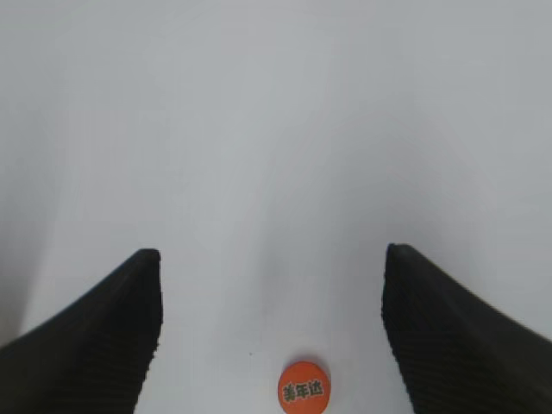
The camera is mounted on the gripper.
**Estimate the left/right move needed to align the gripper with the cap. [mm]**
right: 17 mm

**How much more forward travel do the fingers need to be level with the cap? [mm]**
62 mm

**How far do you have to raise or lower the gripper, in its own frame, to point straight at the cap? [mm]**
down: 116 mm

